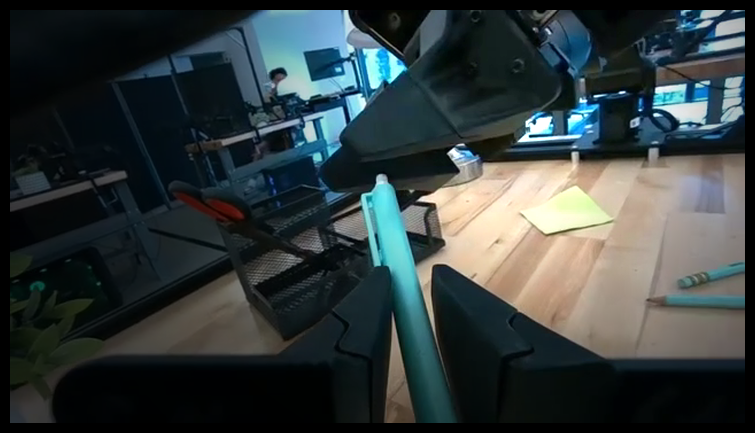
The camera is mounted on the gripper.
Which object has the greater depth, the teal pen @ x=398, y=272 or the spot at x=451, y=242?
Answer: The spot at x=451, y=242
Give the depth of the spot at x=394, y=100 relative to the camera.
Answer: 0.126 m
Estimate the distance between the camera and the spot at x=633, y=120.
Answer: 0.573 m
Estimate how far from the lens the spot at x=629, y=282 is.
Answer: 0.299 m
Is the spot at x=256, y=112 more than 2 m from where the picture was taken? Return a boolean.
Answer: True
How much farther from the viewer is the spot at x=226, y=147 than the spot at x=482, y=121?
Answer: 3.248 m
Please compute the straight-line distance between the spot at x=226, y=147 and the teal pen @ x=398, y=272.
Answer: 3.627 m
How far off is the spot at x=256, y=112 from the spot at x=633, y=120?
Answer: 3.671 m
